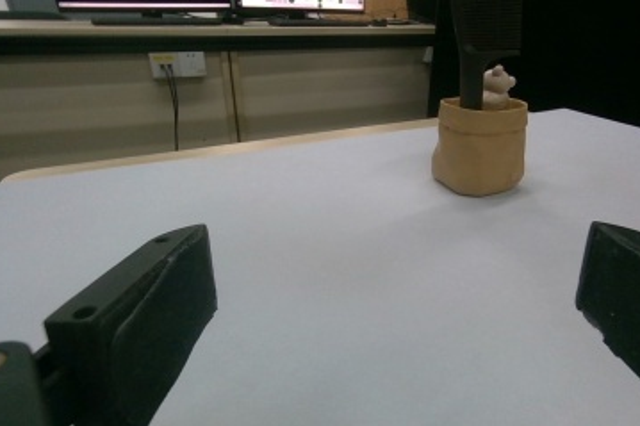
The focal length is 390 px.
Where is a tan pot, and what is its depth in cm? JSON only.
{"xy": [478, 155], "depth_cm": 32.8}
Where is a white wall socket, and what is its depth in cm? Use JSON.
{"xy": [188, 63], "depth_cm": 128.0}
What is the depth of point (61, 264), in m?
0.248
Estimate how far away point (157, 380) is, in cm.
6.9
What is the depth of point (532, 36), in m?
1.387
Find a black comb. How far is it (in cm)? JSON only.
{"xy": [478, 45], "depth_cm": 28.8}
